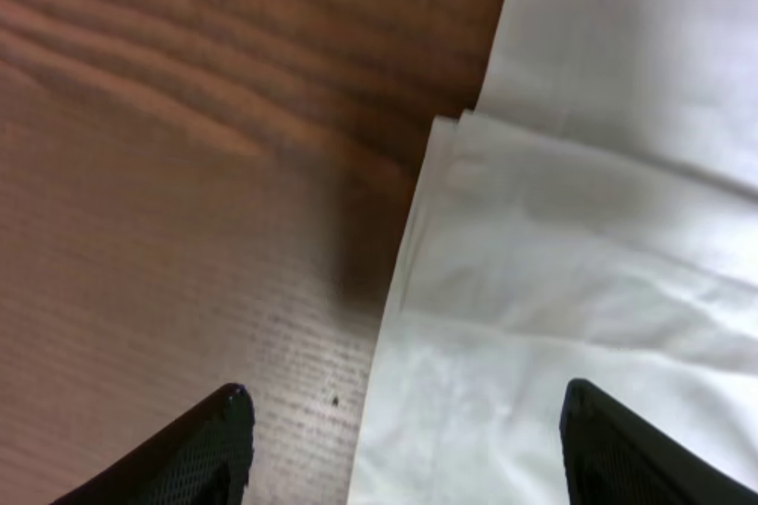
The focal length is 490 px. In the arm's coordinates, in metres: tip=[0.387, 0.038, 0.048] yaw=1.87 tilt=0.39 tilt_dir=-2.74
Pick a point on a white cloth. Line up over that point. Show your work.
White cloth: at (591, 269)
Spot straight below the gripper: (400, 330)
Error right in the picture: about 0.057 m
Error up in the picture: about 0.020 m
Picture right, in the arm's axes = (cos(yaw), sin(yaw)) = (cos(1.87), sin(1.87)) = (-0.295, 0.956)
Picture up, in the arm's axes = (-sin(yaw), cos(yaw)) = (-0.956, -0.295)
Move = error right * picture right + error up * picture up = 0.057 * (-0.295, 0.956) + 0.020 * (-0.956, -0.295) = (-0.036, 0.049) m
Target = tip + move = (0.387, 0.038) + (-0.036, 0.049) = (0.351, 0.087) m
Length of the move = sqrt((-0.036)^2 + 0.049^2) = 0.061 m
Lined up before moving (within 0.02 m)? 0.061 >= 0.02, so no
